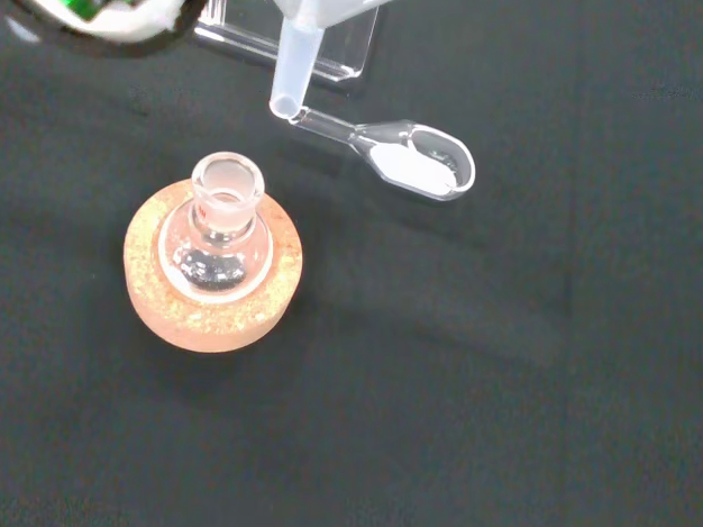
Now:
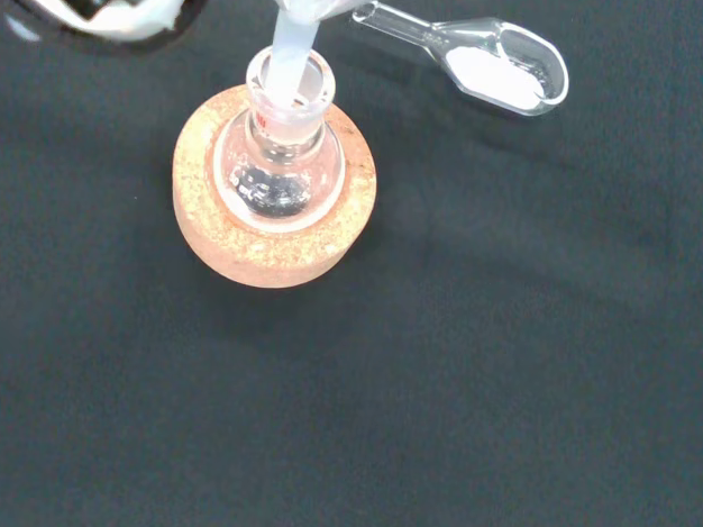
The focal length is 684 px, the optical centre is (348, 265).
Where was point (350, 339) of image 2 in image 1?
[282, 398]
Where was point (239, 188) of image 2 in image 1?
[181, 265]
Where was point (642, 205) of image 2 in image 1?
[545, 276]
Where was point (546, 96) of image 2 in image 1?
[456, 184]
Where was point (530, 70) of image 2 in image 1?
[443, 162]
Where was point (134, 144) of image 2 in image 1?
[93, 229]
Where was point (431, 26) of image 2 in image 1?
[355, 127]
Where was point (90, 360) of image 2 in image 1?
[46, 419]
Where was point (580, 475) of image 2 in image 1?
[489, 518]
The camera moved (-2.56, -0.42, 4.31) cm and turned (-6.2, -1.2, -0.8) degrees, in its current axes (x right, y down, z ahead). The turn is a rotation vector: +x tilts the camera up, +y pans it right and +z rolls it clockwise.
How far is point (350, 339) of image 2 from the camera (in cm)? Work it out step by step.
Same point in image 1: (282, 398)
Lens distortion: small
Without the rotation = (282, 398) rotated by (6.2, 1.2, 0.8) degrees = (296, 321)
Shift in x = 296 - 350 = -54 px
Pixels from centre = 296 - 348 = -52 px
Depth = (focal length * move right - pixels from centre * move ahead) / shift = (684 * (-2.56) - (-52) * 4.31) / (-54) = (-1751.04 - (-224.12)) / (-54) = -1526.92 / (-54) = 28.3 cm
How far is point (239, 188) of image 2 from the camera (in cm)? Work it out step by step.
Same point in image 1: (181, 265)
Lens distortion: small
Without the rotation = (181, 265) rotated by (6.2, 1.2, 0.8) degrees = (196, 189)
Shift in x = 196 - 239 = -43 px
Pixels from centre = 196 - 348 = -152 px
Depth = (focal length * move right - pixels from centre * move ahead) / shift = (684 * (-2.56) - (-152) * 4.31) / (-43) = (-1751.04 - (-655.12)) / (-43) = -1095.92 / (-43) = 25.5 cm
